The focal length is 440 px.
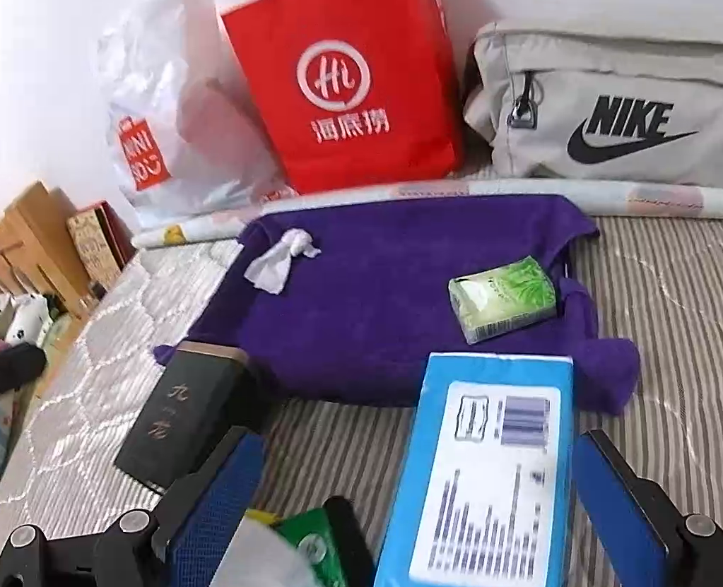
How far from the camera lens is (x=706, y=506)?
7.15 inches

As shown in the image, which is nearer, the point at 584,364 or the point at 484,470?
the point at 484,470

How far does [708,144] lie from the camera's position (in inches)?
12.53

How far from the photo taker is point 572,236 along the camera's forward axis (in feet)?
1.094

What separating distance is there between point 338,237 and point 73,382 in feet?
1.269

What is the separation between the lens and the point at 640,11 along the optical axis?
0.372 m

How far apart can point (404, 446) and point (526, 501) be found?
119mm

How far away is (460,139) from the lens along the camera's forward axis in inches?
19.43

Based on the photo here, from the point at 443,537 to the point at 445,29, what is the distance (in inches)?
20.00

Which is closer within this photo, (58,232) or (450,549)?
(450,549)

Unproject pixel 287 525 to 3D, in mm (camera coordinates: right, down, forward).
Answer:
(-47, 134, 225)

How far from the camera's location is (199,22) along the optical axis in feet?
1.453

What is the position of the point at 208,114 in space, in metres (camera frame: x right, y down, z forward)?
(-0.200, -0.227, 0.497)

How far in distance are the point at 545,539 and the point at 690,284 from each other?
0.905ft

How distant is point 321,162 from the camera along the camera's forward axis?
538mm

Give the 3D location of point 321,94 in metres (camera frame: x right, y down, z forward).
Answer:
(-0.051, -0.229, 0.465)

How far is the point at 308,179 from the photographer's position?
562mm

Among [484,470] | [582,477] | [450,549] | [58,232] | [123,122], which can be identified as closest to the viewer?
[582,477]

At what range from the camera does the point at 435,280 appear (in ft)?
1.276

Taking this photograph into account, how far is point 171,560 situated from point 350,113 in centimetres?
48.3

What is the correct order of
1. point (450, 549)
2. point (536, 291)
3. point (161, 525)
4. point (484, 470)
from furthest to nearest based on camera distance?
point (536, 291) > point (484, 470) > point (450, 549) > point (161, 525)
